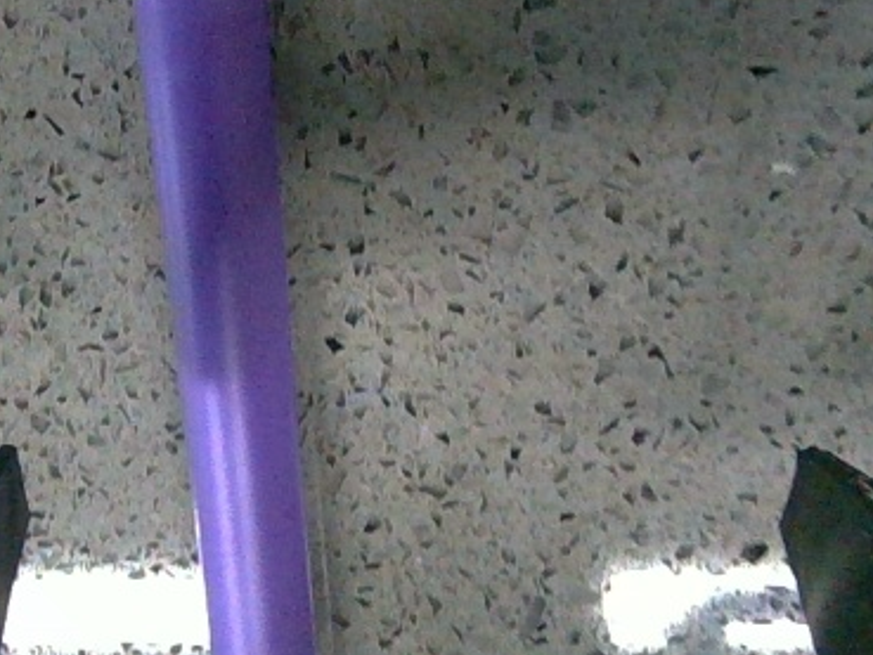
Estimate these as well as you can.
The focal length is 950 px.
How far vertically does the purple pen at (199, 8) sit from the gripper's forward line, in the gripper's own frame?
A. 4.4 cm up
B. 4.4 cm down
A
In this wrist-cam shot, is the purple pen right of the fingers?
A. Yes
B. No
B
How far away from the viewer does the purple pen sit?
A. 2.7 cm
B. 5.3 cm
C. 1.4 cm
D. 10.6 cm
D
